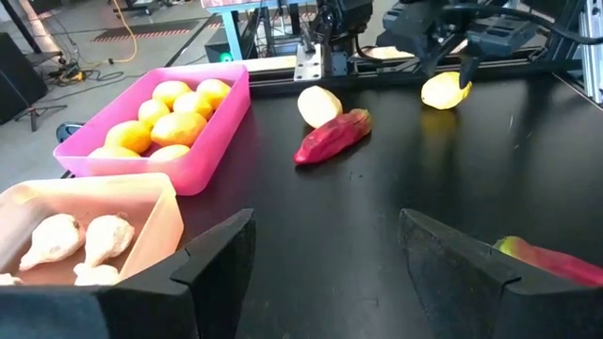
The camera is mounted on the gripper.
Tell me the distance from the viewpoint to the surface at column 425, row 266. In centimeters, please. The camera is 8.9 cm from the surface at column 425, row 266.
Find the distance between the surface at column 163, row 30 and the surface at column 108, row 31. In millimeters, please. I'd say 876 mm.
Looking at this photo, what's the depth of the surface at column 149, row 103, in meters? Maybe 0.480 m.
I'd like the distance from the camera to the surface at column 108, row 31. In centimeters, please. The surface at column 108, row 31 sits about 419.1 cm away.
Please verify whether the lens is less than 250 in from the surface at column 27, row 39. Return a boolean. true
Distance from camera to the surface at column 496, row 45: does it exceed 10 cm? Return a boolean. true
